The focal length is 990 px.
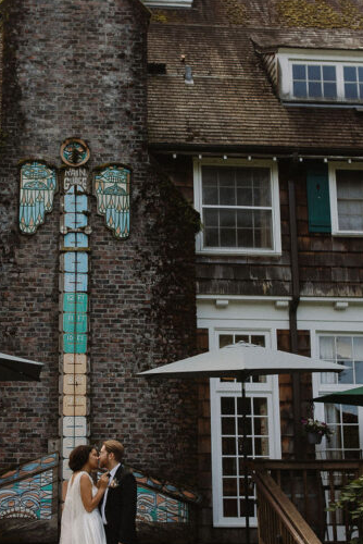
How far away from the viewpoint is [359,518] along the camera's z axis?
35.5ft

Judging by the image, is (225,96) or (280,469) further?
(225,96)

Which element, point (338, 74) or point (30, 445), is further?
point (338, 74)

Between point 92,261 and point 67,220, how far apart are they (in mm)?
746

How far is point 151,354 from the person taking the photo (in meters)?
14.4

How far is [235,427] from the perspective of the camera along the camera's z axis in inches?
604

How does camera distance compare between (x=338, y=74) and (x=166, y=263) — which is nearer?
(x=166, y=263)

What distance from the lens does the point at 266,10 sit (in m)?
21.5

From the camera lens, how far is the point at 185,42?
19.1m

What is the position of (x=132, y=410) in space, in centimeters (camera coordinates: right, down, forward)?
(-70, 197, 1408)

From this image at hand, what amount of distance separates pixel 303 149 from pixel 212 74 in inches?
113

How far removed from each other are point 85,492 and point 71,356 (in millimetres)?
5140

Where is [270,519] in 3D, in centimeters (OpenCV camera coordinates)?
(100, 279, 1124)

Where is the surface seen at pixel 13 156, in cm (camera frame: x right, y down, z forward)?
(-254, -175, 1495)

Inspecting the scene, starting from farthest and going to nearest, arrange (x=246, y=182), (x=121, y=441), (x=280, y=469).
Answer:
(x=246, y=182) > (x=121, y=441) > (x=280, y=469)

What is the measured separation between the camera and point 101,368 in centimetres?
1418

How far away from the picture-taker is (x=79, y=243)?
14653 millimetres

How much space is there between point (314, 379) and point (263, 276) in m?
1.79

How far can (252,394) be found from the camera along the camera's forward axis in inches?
609

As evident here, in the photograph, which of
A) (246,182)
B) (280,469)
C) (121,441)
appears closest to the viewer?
(280,469)

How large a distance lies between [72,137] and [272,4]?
27.5 feet

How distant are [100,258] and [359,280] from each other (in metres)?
4.30

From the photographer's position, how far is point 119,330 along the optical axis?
14.4 meters
